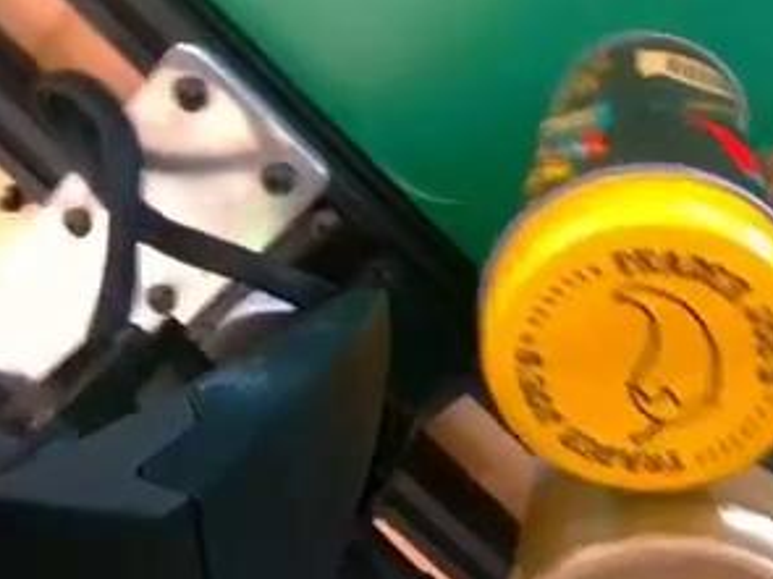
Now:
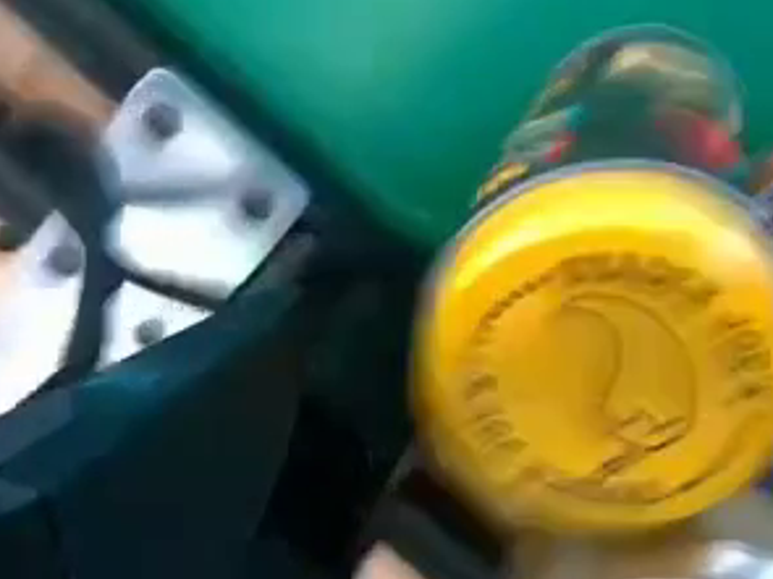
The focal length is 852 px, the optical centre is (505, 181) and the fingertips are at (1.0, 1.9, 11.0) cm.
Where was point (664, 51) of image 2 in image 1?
[678, 61]
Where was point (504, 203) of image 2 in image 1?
[554, 198]
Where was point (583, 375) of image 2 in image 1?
[621, 358]
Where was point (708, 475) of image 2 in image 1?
[721, 448]
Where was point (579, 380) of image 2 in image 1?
[618, 362]
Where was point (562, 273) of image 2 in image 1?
[609, 265]
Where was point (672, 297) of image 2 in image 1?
[705, 290]
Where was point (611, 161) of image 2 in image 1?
[647, 165]
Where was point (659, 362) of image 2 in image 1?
[687, 349]
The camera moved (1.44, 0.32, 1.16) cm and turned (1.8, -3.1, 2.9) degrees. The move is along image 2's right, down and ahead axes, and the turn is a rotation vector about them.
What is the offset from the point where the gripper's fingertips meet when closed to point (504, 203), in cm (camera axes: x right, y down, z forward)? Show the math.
Same point in image 1: (554, 198)
Lens distortion: small
Corrected for the turn = (554, 198) rotated by (-1.8, 3.1, -2.9) degrees = (602, 221)
Parallax in x = 602 − 504 = 98 px
Pixels from centre = 602 − 505 = 97 px
Depth = (focal length × move right − pixels from centre × move ahead) ÷ parallax = (852 × 1.44 − 97 × 1.16) ÷ 98 = (1226.88 − 112.52) ÷ 98 = 1114.36 ÷ 98 = 11.4 cm
Right of the camera = (x − centre x) × depth ÷ focal length = (504 − 505) × 11.4 ÷ 852 = 0.0 cm
Down from the camera = (y − centre y) × depth ÷ focal length = (203 − 181) × 11.4 ÷ 852 = 0.3 cm
From the fingertips = (right, down, depth) − fingertips = (0.0, 0.3, 11.4) − (1.0, 1.9, 11.0) = (-1.0, -1.6, 0.4) cm
If I closed now, would that point be between the fingertips? maybe
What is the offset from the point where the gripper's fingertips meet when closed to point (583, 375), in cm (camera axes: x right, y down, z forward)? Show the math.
Same point in image 1: (621, 358)
Lens distortion: small
Corrected for the turn = (621, 358) rotated by (-1.8, 3.1, -2.9) degrees = (679, 380)
Parallax in x = 679 − 583 = 96 px
Pixels from centre = 679 − 505 = 174 px
Depth = (focal length × move right − pixels from centre × move ahead) ÷ parallax = (852 × 1.44 − 174 × 1.16) ÷ 96 = (1226.88 − 201.84) ÷ 96 = 1025.04 ÷ 96 = 10.7 cm
Right of the camera = (x − centre x) × depth ÷ focal length = (583 − 505) × 10.7 ÷ 852 = 1.0 cm
Down from the camera = (y − centre y) × depth ÷ focal length = (375 − 181) × 10.7 ÷ 852 = 2.4 cm
From the fingertips = (right, down, depth) − fingertips = (1.0, 2.4, 10.7) − (1.0, 1.9, 11.0) = (0.0, 0.5, -0.3) cm
If I closed now, would that point be between the fingertips? yes
